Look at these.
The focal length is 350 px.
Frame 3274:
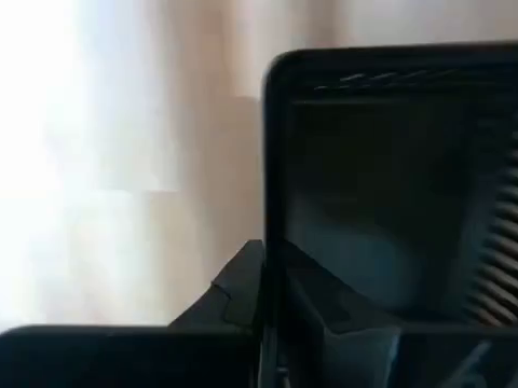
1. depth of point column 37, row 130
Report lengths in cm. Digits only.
19.4
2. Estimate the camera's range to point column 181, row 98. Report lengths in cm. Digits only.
16.6
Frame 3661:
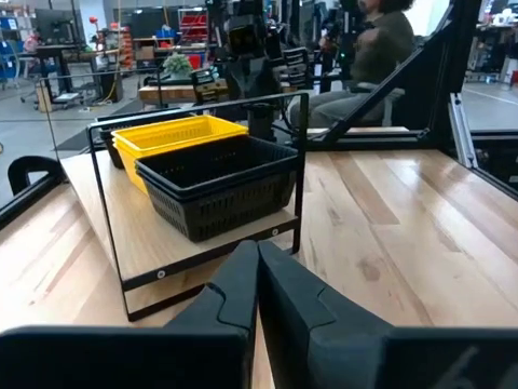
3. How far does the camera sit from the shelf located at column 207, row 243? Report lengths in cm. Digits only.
34.0
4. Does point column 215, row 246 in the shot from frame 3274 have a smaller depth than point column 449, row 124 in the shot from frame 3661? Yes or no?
yes
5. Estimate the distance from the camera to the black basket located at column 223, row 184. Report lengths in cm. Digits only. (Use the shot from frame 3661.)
32.2
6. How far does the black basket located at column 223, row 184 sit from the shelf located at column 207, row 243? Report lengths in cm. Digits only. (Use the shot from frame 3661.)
6.3
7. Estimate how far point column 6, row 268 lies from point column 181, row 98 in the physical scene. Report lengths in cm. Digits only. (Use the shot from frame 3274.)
19.8
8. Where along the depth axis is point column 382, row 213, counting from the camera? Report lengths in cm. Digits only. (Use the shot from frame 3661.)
49.0
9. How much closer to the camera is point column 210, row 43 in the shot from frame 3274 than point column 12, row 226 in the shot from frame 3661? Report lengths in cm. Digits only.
30.2
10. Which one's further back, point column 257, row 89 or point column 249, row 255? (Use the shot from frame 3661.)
point column 257, row 89
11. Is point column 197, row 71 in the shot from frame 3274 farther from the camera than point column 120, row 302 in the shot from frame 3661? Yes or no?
no
